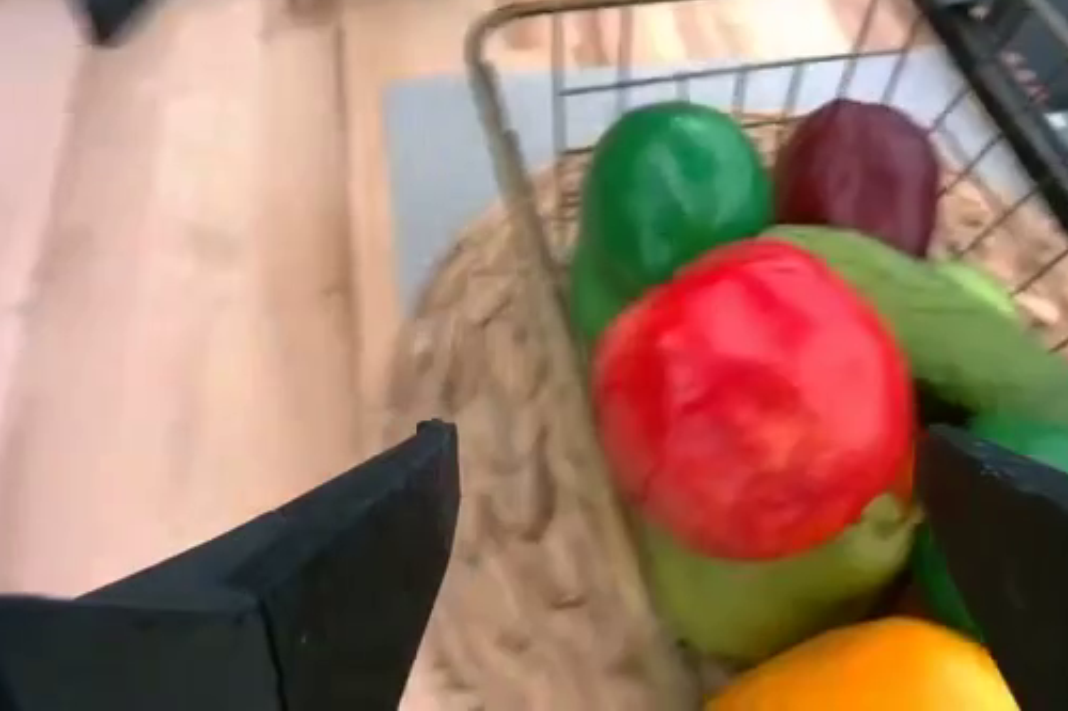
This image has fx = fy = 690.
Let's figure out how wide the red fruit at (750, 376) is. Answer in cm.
About 7.6 cm.
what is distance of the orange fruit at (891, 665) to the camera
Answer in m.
About 0.165 m.
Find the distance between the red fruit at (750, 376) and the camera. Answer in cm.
Its depth is about 15.4 cm.
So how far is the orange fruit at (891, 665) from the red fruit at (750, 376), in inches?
~3.1 in
